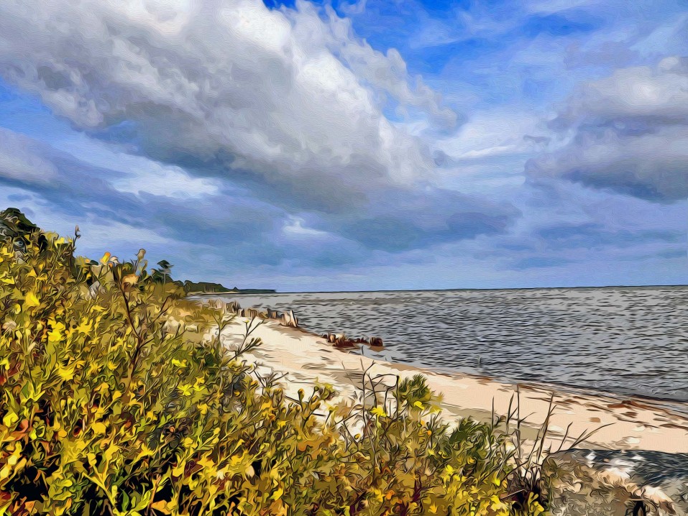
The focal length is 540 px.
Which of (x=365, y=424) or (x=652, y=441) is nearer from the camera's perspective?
(x=365, y=424)

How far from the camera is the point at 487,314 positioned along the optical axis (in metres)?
50.3

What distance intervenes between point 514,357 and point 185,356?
754 inches

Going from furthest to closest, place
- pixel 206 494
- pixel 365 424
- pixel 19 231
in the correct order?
pixel 19 231
pixel 365 424
pixel 206 494

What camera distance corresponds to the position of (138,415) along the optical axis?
9.37 ft

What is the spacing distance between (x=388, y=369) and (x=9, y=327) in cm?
1044

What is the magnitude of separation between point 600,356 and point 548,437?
1586 centimetres

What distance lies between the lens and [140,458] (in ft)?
9.10

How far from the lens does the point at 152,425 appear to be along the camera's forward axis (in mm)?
2866

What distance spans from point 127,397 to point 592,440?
7444 millimetres

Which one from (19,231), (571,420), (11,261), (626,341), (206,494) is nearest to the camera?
(206,494)

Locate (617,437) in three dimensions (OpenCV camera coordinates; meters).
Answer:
(4.40, 2.88, 8.74)

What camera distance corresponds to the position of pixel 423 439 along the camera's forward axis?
3201 millimetres

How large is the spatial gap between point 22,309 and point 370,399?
532 centimetres

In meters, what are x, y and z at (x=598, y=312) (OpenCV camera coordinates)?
(24.27, 5.19, 51.95)

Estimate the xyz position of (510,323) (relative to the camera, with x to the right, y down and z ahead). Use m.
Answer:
(12.05, 4.73, 39.54)

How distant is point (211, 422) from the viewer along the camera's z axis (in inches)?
108

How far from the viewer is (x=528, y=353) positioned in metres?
22.3

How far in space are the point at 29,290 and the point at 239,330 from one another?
430 inches

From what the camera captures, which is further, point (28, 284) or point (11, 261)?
point (11, 261)

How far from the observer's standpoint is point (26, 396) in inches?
103

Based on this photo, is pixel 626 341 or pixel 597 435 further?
pixel 626 341

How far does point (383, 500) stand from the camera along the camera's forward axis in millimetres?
2832
